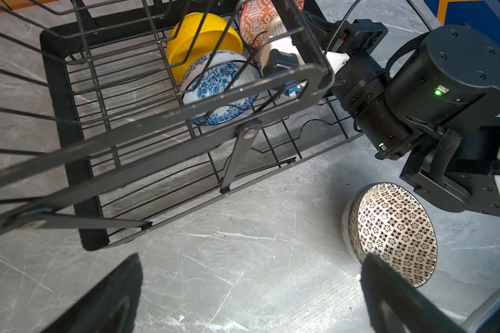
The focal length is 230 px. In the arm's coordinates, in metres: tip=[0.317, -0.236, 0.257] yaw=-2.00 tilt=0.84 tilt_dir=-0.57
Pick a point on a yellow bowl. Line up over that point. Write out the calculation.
Yellow bowl: at (215, 24)
Where the gripper would land: (225, 241)
Offset right in the picture ≈ -0.027 m
Offset up in the picture ≈ 0.244 m
Picture right, in the arm's axes = (cos(yaw), sin(yaw)) = (cos(-2.00), sin(-2.00)) = (-0.416, -0.909)
Picture up, in the arm's axes = (-sin(yaw), cos(yaw)) = (0.909, -0.416)
Move = offset right × picture right + offset up × picture up = -0.027 × (-0.416, -0.909) + 0.244 × (0.909, -0.416) = (0.233, -0.077) m
New position = tip + move = (0.317, -0.236) + (0.233, -0.077) = (0.550, -0.313) m
Length of the move = √(0.233² + (-0.077)²) = 0.245 m
Lined up already (within 0.02 m)? 0.245 ≥ 0.02, so no
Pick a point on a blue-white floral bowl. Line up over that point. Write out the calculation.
Blue-white floral bowl: at (219, 75)
Where the gripper would land: (225, 241)
Offset right in the picture ≈ -0.018 m
Offset up in the picture ≈ 0.180 m
Picture right, in the arm's axes = (cos(yaw), sin(yaw)) = (cos(-2.00), sin(-2.00)) = (-0.416, -0.909)
Picture up, in the arm's axes = (-sin(yaw), cos(yaw)) = (0.909, -0.416)
Move = offset right × picture right + offset up × picture up = -0.018 × (-0.416, -0.909) + 0.180 × (0.909, -0.416) = (0.171, -0.059) m
New position = tip + move = (0.317, -0.236) + (0.171, -0.059) = (0.488, -0.295) m
Length of the move = √(0.171² + (-0.059)²) = 0.181 m
Lined up already (within 0.02 m)? 0.181 ≥ 0.02, so no
